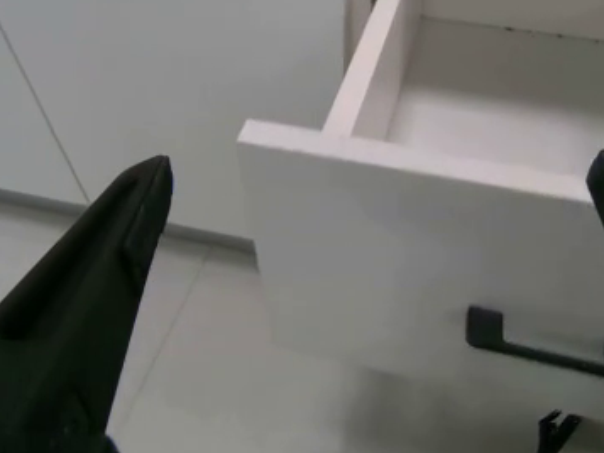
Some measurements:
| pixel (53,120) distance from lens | 69.9 centimeters |
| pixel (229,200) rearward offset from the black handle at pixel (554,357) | 39.4 centimeters |
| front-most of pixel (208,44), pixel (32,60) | Pixel (208,44) |
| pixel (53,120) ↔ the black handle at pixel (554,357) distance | 62.8 centimeters |
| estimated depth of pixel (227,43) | 53.0 centimeters |
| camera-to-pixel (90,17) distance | 55.8 centimeters |
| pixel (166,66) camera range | 57.6 centimeters |
